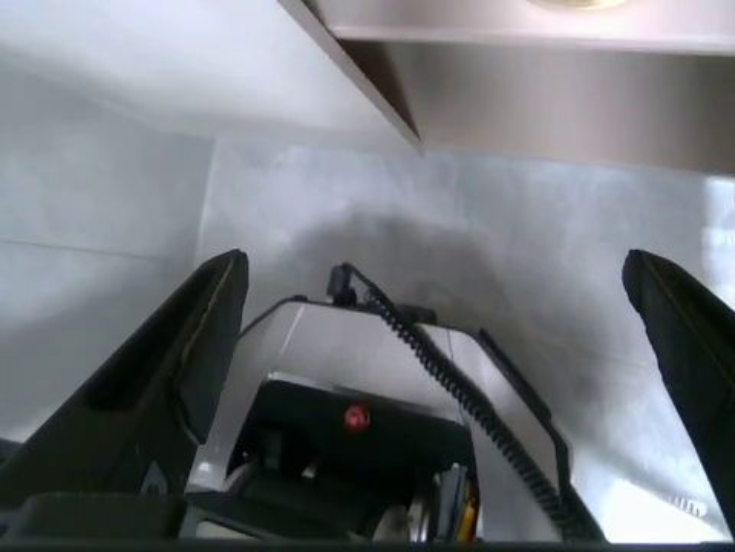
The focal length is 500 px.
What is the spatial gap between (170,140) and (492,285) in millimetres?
550

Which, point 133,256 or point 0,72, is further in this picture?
point 133,256

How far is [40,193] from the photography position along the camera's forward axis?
2.153 ft

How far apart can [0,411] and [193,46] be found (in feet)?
1.75

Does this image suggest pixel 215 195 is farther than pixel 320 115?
Yes

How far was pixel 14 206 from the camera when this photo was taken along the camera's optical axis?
2.072 feet

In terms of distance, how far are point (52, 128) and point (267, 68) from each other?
34.9 centimetres

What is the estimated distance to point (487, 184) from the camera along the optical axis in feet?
2.41

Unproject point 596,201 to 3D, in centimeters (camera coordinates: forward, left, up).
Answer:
(67.8, -32.1, 10.4)

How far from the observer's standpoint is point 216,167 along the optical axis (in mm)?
898

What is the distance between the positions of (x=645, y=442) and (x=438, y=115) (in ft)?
1.67

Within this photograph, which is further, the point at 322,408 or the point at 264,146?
the point at 264,146

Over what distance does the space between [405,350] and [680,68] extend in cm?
43.7

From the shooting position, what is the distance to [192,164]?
33.93 inches

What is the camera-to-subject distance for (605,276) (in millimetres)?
667

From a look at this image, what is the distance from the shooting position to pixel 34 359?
0.69m

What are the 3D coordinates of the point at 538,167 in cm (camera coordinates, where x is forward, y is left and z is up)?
(71.1, -24.9, 15.7)

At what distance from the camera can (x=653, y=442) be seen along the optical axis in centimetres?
63.1

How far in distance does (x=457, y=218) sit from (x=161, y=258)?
0.49 m

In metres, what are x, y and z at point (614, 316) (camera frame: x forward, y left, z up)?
(0.659, -0.338, -0.055)

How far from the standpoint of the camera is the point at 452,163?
75.8cm
